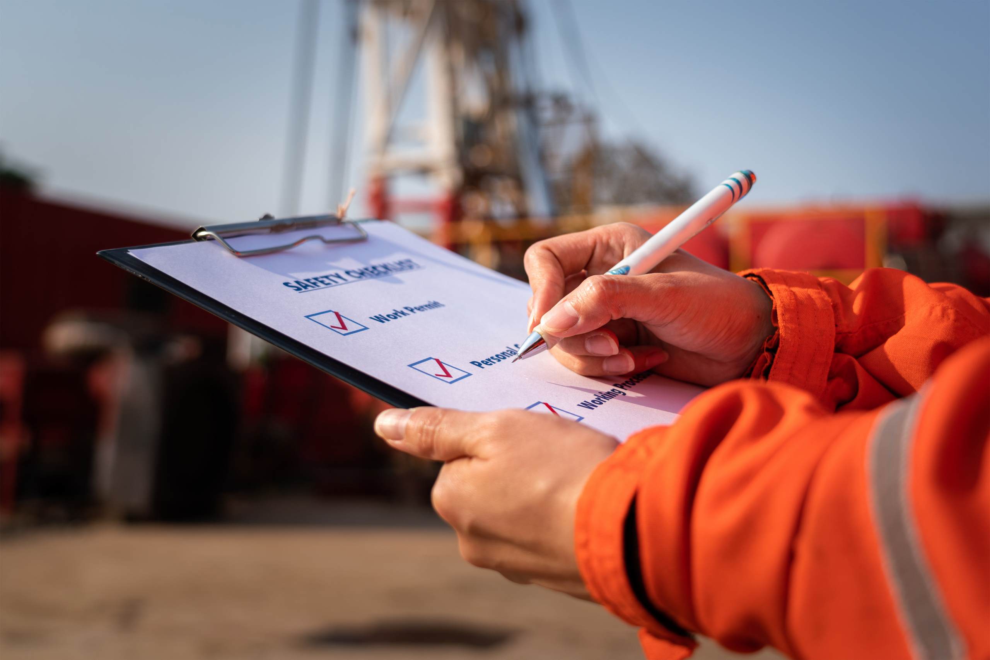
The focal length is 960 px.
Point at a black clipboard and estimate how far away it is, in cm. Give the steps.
Location: (250, 323)
Edges: (99, 251), (426, 403)
Span in the image = √((426 - 99)² + (403 - 251)²) = 361 px
Actual span ≈ 16.6 cm
Depth = focal length × actual span / span in the image = 960 × 16.6 / 361 = 44.1 cm
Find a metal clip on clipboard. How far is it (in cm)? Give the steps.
Location: (275, 229)
Edges: (192, 234), (362, 229)
Span in the image = √((362 - 192)² + (234 - 229)²) = 170 px
Actual span ≈ 9.6 cm
Depth = focal length × actual span / span in the image = 960 × 9.6 / 170 = 54.2 cm
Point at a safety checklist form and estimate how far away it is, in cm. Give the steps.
Location: (412, 324)
Edges: (131, 248), (677, 411)
Span in the image = √((677 - 131)² + (411 - 248)²) = 570 px
Actual span ≈ 29.3 cm
Depth = focal length × actual span / span in the image = 960 × 29.3 / 570 = 49.3 cm
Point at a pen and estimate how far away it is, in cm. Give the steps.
Location: (669, 239)
Edges: (513, 361), (752, 173)
Span in the image = √((752 - 513)² + (361 - 173)²) = 304 px
Actual span ≈ 16.4 cm
Depth = focal length × actual span / span in the image = 960 × 16.4 / 304 = 51.8 cm
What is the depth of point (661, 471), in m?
0.337
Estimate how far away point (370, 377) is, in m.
0.433
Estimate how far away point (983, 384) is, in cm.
30.8
